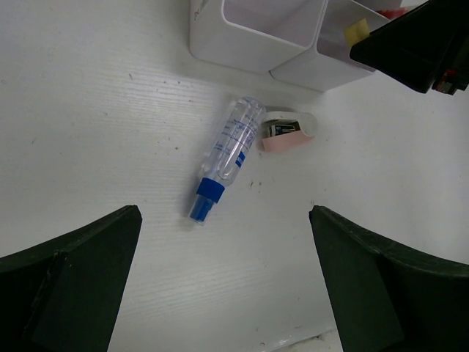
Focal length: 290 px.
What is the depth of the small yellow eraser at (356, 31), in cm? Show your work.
True span: about 1.6 cm
Endpoints: (353, 25), (361, 40)
Span in the image = sqrt((361 - 353)^2 + (40 - 25)^2) = 17 px
Depth = focal length * true span / span in the image = 290 * 1.6 / 17 = 27.3 cm
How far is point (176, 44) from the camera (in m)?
0.270
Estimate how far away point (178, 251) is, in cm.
26.3
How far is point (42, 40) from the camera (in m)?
0.217
